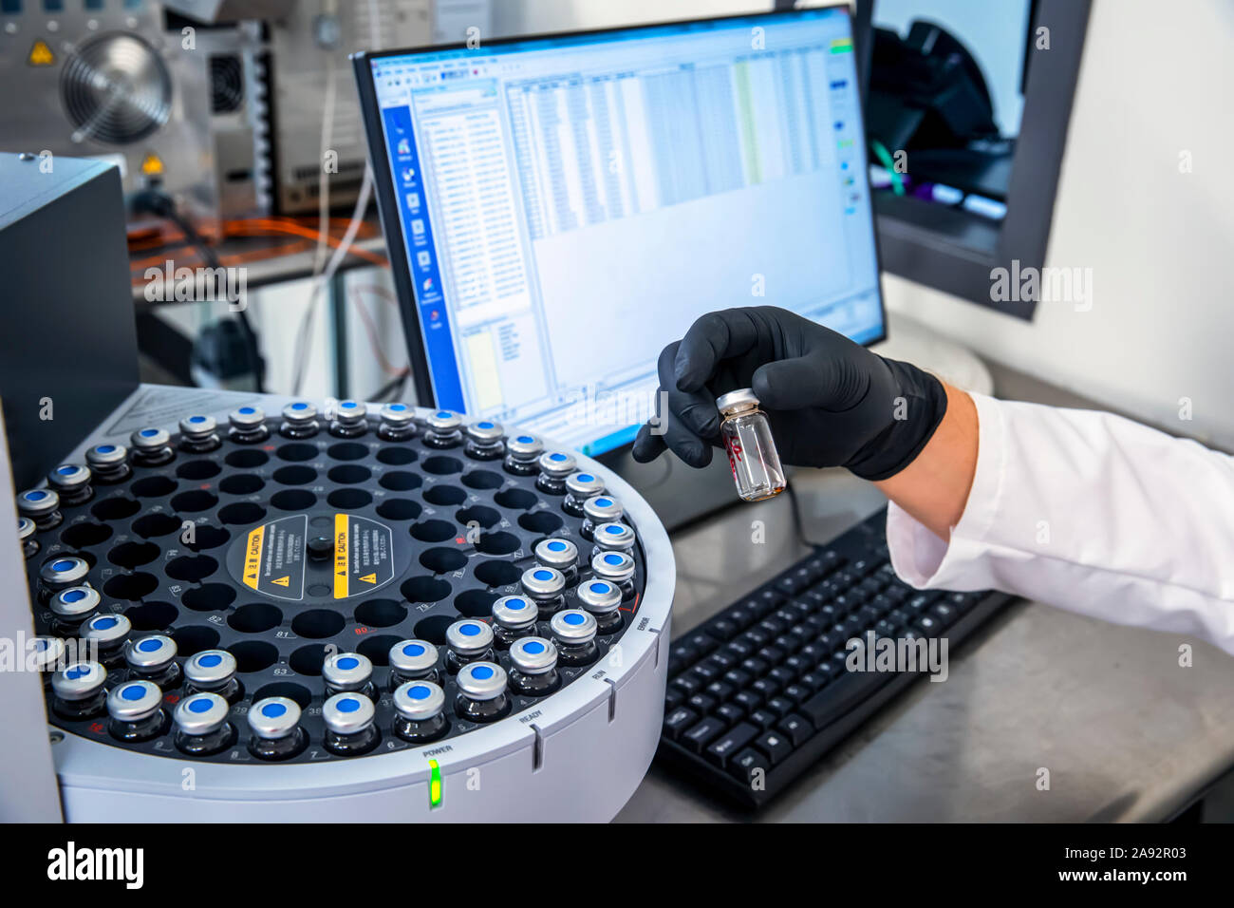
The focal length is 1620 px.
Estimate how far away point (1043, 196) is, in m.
1.444
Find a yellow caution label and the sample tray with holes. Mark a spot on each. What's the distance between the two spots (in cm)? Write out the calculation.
Yellow caution label: pixel (341, 556), depth ≈ 81.6 cm
Sample tray with holes: pixel (363, 611), depth ≈ 78.8 cm
Difference in the image plane ≈ 2.9 cm
Depth difference = 81.6 − 78.8 = 2.8 cm
Total distance = √(difference in the image plane² + depth difference²) = √(2.9² + 2.8²) = 4.0 cm
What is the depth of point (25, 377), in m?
0.823
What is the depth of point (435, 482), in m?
0.884
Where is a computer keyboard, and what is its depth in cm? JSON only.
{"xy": [800, 665], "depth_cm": 100.9}
